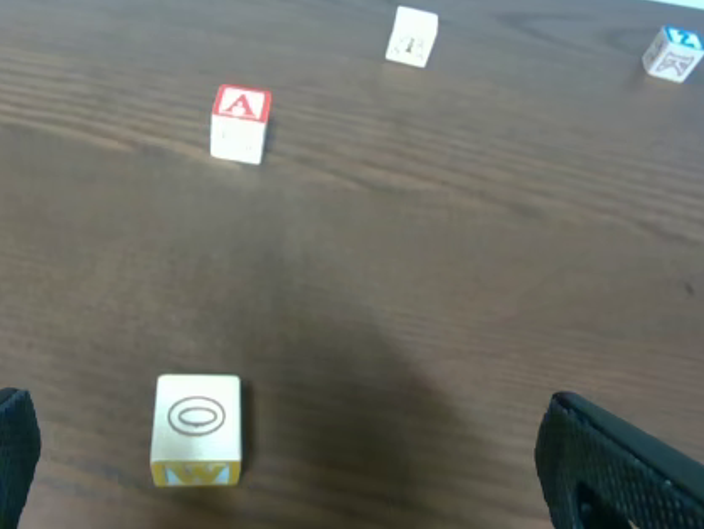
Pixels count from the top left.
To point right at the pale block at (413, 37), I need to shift 9.4cm right and 2.1cm up.
